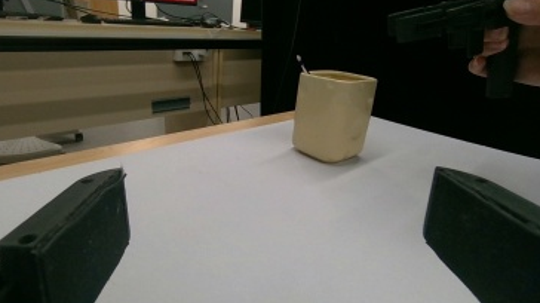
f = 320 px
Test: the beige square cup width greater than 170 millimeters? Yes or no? no
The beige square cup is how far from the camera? approx. 388 millimeters
